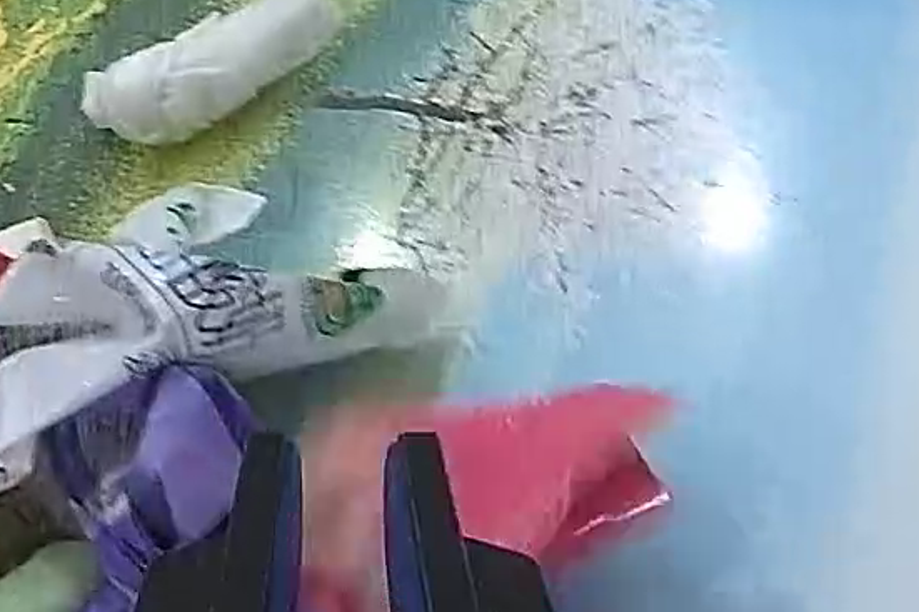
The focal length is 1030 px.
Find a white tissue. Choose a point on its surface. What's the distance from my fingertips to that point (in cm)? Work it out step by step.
Where the fingertips would meet: pixel (349, 485), depth: about 12.9 cm
White tissue: pixel (190, 79), depth: about 28.7 cm
Forward = object depth - fingertip depth = 28.7 - 12.9 = 15.8 cm
Right of the fingertips: about -4.4 cm
Down from the fingertips: about -7.2 cm
Distance = sqrt(forward^2 + right^2 + down^2) = sqrt(15.8^2 + (-4.4)^2 + (-7.2)^2) = 17.9 cm
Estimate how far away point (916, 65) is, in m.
0.25
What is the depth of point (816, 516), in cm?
18.6
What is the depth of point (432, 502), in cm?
10.0
